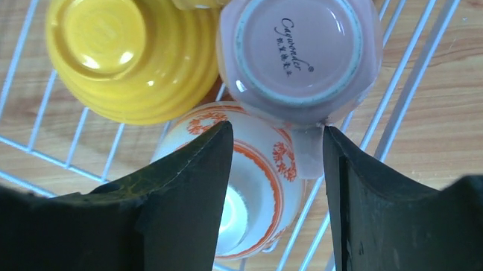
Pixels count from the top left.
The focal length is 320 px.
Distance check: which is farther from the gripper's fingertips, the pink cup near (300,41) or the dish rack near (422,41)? the dish rack
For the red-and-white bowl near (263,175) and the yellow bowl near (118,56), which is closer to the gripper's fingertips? the red-and-white bowl
